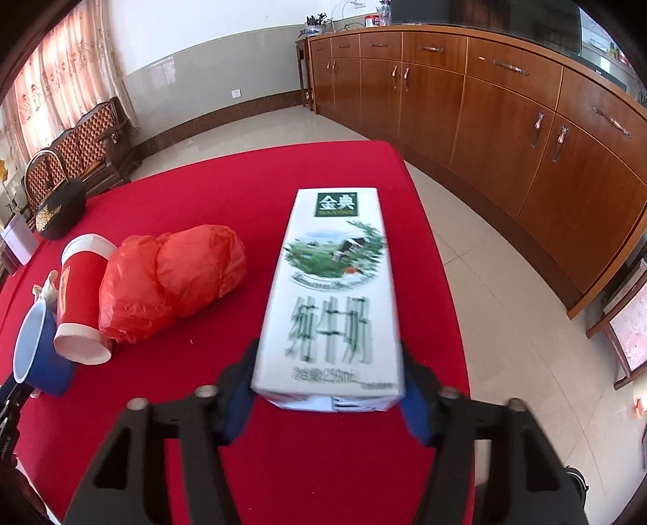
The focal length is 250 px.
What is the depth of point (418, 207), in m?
0.199
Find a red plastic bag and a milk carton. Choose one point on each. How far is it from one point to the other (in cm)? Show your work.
Red plastic bag: pixel (174, 279), depth ≈ 11.6 cm
Milk carton: pixel (336, 291), depth ≈ 10.4 cm
Offset across the image ≈ 8.6 cm
Depth offset = 11.6 - 10.4 = 1.2 cm
Straight-line distance = √(offset across the image² + depth offset²) = √(8.6² + 1.2²) = 8.7 cm
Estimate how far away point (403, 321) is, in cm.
13.4
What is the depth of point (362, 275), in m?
0.108
